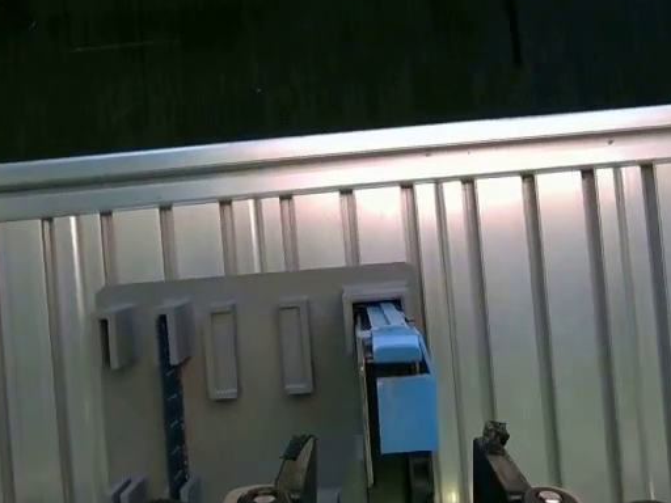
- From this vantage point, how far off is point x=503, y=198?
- Depth: 335mm.
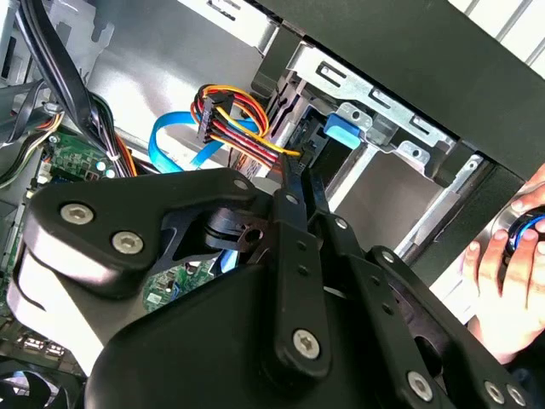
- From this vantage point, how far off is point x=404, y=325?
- Depth: 84mm.
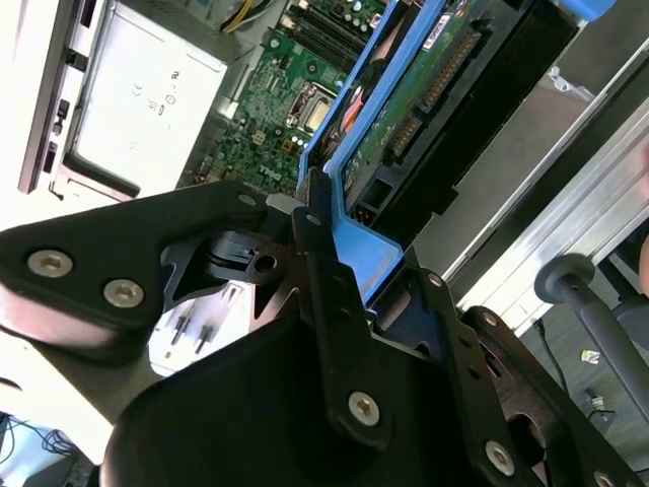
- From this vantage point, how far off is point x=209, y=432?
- Depth: 59mm.
